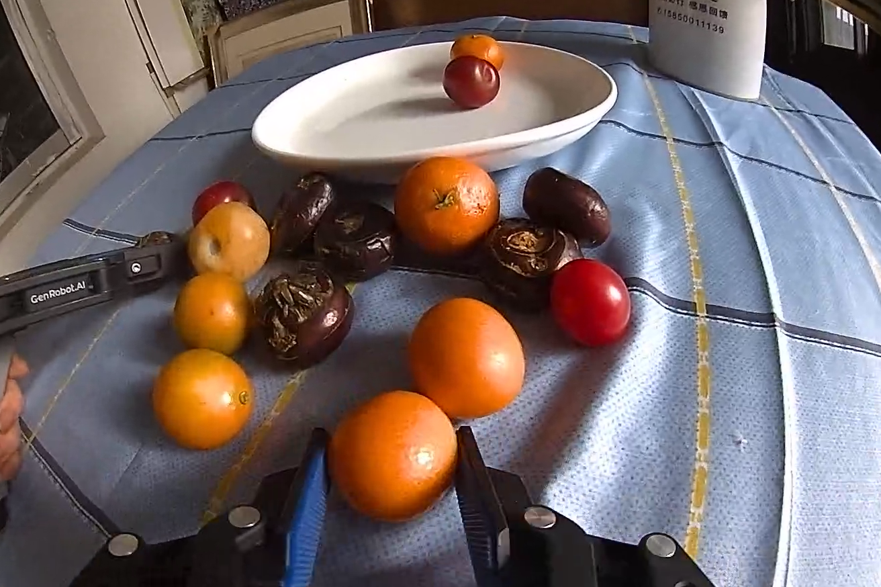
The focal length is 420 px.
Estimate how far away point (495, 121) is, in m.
0.253
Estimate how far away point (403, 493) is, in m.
0.101
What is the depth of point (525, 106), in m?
0.261
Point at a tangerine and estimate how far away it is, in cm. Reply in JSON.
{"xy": [392, 452], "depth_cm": 10.3}
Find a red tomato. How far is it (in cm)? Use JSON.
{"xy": [590, 297], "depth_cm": 13.0}
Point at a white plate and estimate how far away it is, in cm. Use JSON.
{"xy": [370, 115], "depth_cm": 30.1}
